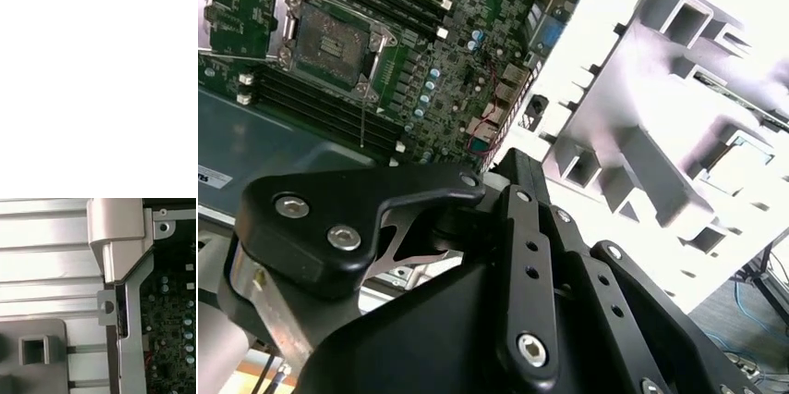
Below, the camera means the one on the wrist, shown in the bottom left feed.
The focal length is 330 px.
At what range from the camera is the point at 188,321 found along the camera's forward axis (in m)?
0.34

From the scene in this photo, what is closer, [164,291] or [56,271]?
[164,291]

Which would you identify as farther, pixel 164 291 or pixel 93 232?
pixel 164 291

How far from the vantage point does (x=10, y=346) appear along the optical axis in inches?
15.00

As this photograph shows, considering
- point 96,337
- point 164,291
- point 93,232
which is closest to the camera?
point 93,232

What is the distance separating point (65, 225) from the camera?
0.40 metres

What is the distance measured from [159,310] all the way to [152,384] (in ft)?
0.26

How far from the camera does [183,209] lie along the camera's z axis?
215mm

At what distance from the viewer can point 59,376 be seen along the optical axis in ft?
1.22

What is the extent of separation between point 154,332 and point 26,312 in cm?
14.8

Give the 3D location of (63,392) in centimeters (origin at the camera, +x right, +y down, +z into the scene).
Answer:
(-3.9, 11.0, 36.9)

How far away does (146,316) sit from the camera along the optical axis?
14.00 inches

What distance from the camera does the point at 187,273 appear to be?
1.153ft

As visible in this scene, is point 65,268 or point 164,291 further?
point 65,268

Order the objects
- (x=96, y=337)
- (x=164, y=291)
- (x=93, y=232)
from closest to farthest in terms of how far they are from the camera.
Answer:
(x=93, y=232), (x=164, y=291), (x=96, y=337)

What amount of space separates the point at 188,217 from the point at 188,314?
0.524 feet

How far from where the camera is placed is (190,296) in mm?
352

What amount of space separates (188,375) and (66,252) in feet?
0.65

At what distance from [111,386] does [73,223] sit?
7.58 inches

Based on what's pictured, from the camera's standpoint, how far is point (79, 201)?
1.312 feet

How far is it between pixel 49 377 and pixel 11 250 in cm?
15.4

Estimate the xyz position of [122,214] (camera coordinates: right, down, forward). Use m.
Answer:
(0.017, -0.052, 0.217)

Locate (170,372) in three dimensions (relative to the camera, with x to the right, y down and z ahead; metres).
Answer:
(0.079, 0.084, 0.346)
